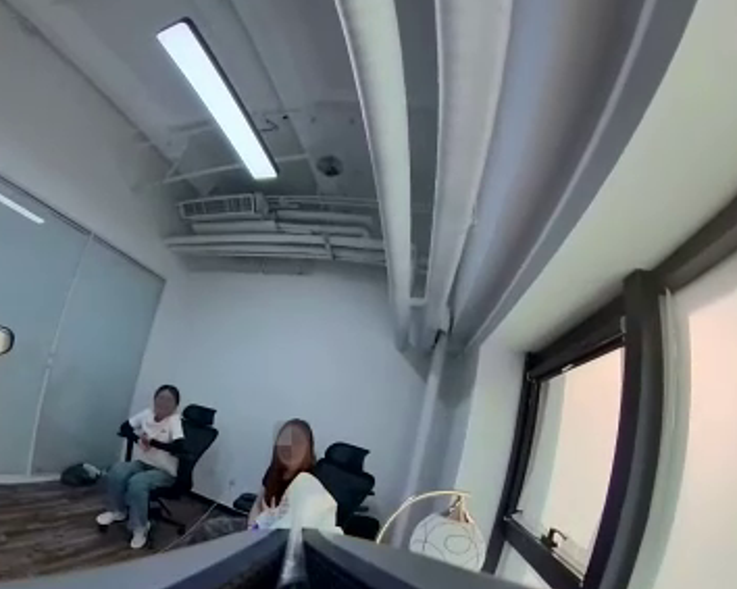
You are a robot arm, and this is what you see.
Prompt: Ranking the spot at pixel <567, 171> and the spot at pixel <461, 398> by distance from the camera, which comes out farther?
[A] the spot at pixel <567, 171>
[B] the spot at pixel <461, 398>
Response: [B]

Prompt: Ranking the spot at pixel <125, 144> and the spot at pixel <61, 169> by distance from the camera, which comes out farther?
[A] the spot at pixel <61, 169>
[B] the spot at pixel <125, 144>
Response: [B]

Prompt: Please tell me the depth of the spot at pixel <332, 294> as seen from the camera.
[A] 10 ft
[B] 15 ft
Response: [A]

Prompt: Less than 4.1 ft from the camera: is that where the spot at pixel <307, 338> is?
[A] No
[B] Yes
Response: [A]

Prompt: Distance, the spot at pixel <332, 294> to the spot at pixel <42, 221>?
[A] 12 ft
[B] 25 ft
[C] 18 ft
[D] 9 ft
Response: [D]

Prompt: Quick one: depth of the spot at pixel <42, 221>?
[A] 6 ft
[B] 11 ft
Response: [A]

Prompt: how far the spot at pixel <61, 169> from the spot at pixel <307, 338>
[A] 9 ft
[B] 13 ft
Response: [A]

